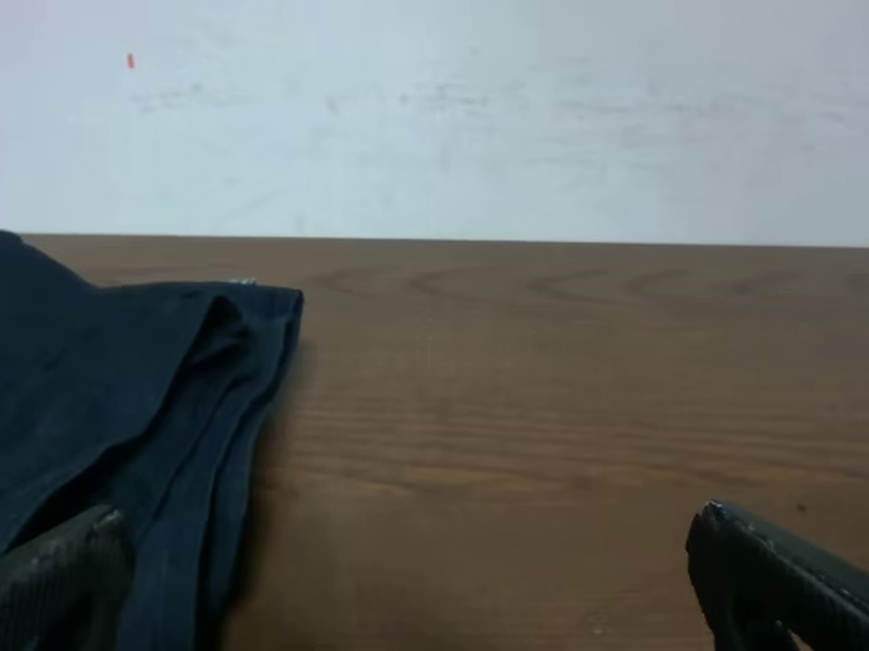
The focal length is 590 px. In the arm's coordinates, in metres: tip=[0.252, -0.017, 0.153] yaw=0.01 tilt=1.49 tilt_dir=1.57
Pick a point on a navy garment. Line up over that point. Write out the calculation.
Navy garment: at (44, 396)
Where the gripper would land: below the image
Error right in the image: about -0.162 m
Error up in the image: about 0.150 m
Image right, in the arm's axes = (cos(yaw), sin(yaw)) = (cos(0.01), sin(0.01)) = (1.000, 0.010)
Image up, in the arm's axes = (-sin(yaw), cos(yaw)) = (-0.010, 1.000)
Move = error right * image right + error up * image up = -0.162 * (1.000, 0.010) + 0.150 * (-0.010, 1.000) = (-0.164, 0.148) m
New position = tip + move = (0.252, -0.017) + (-0.164, 0.148) = (0.088, 0.131) m
Distance to move = sqrt((-0.164)^2 + 0.148^2) = 0.221 m
Lined up to begin with (within 0.02 m)? 0.221 >= 0.02, so no
